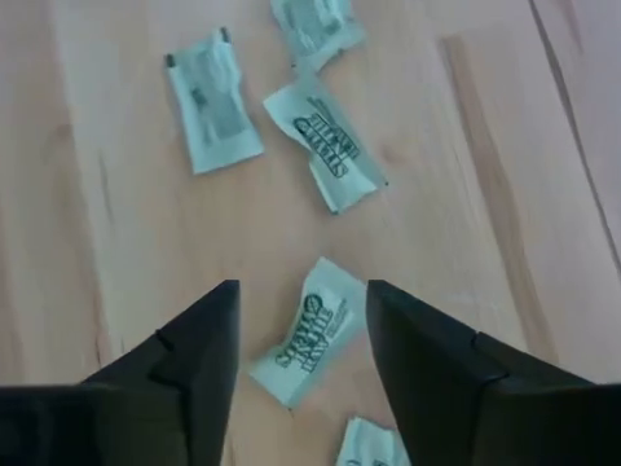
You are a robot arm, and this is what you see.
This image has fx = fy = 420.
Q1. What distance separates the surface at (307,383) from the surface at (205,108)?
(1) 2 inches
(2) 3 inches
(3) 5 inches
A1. 3

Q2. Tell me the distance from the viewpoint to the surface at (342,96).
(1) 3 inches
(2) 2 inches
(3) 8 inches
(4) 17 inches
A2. 3

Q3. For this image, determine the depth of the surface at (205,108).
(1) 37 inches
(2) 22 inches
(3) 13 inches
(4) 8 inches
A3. 4

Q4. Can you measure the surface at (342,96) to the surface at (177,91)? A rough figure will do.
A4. 3 inches

